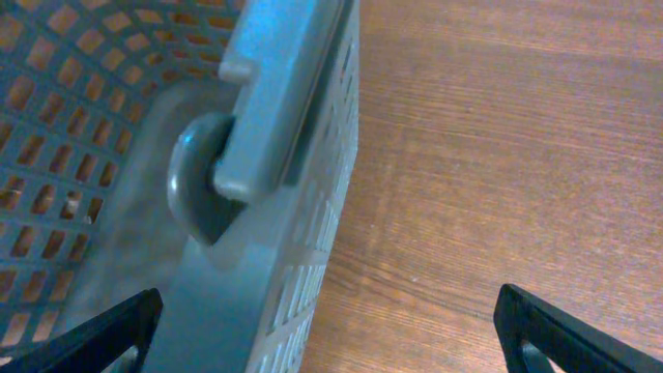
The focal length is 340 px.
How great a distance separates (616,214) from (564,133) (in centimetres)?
8.4

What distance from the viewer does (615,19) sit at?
1.082ft

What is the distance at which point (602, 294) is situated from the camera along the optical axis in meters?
0.274

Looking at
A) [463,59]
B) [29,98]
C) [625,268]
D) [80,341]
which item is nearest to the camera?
[80,341]

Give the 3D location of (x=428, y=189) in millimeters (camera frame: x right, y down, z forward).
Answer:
(91, 2, 323)

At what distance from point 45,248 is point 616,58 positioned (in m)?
0.548

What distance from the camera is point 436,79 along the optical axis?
350mm

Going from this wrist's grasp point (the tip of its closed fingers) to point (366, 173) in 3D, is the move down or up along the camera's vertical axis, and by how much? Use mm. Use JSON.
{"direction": "up", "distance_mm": 48}

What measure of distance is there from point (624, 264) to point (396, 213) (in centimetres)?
19.1

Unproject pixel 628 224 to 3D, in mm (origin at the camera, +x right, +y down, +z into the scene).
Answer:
(251, 31, 283)

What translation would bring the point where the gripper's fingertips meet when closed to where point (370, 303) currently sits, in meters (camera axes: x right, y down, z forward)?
(0.035, 0.072, 0.212)

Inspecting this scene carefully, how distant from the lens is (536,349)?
7.5 centimetres

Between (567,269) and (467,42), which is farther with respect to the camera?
(467,42)

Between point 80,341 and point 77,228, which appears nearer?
point 80,341

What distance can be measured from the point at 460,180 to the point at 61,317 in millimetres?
398

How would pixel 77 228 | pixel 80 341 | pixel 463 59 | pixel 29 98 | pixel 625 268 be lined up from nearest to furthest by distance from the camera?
pixel 80 341 < pixel 29 98 < pixel 625 268 < pixel 77 228 < pixel 463 59

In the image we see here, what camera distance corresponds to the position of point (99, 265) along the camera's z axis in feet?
1.078

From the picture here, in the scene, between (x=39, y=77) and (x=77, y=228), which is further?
(x=77, y=228)

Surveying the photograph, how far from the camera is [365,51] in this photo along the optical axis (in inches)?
14.73

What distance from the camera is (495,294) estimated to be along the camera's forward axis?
28.9cm

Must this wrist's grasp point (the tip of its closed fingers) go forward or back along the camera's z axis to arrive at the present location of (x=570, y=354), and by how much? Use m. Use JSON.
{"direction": "back", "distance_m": 0.032}

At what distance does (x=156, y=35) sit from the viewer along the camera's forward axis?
0.313m

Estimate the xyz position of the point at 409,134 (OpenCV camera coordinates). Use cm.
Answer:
(7.7, -5.4, 34.1)

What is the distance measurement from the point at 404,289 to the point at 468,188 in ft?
0.368

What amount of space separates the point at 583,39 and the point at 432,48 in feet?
0.477

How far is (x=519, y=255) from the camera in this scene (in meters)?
0.293

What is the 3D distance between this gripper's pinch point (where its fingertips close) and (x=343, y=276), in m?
0.229
